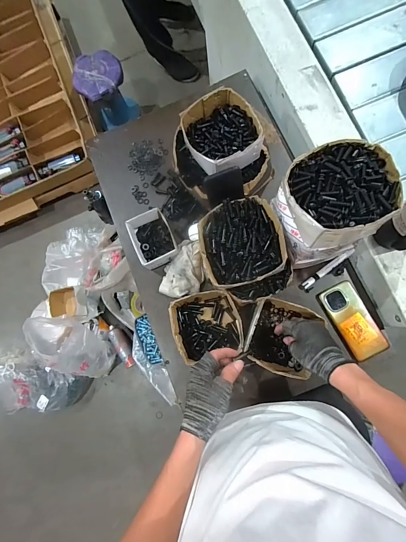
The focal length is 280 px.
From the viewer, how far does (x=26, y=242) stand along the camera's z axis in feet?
5.043

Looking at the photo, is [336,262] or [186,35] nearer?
[336,262]

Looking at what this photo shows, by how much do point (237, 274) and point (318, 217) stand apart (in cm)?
18.4

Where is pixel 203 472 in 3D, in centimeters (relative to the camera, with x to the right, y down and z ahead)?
(0.1, 28.2, 39.0)

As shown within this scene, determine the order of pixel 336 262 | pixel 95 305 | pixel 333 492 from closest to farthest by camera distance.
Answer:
pixel 333 492
pixel 336 262
pixel 95 305

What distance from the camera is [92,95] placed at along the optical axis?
123.0 cm

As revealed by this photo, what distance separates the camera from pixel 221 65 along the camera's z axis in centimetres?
103.1

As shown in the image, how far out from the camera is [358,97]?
0.653 m

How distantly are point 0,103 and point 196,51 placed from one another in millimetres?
1049

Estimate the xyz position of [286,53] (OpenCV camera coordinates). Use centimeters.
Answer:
(20.0, -52.3, 66.8)

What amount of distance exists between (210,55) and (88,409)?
164.8 centimetres

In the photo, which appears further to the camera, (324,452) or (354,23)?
(354,23)

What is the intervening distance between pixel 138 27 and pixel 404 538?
1807 mm

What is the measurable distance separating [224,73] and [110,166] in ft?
2.039

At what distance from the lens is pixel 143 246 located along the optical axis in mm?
677

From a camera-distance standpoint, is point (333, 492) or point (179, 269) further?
point (179, 269)

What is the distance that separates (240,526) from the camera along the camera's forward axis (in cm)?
27.7

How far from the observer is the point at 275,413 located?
465 millimetres

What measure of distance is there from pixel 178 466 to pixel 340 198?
1.446 feet

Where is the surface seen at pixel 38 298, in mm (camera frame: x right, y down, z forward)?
(-940, 154, 1587)

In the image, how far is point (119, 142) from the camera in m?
0.754

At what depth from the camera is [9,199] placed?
4.324ft

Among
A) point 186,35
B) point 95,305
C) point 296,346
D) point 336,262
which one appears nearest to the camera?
point 296,346
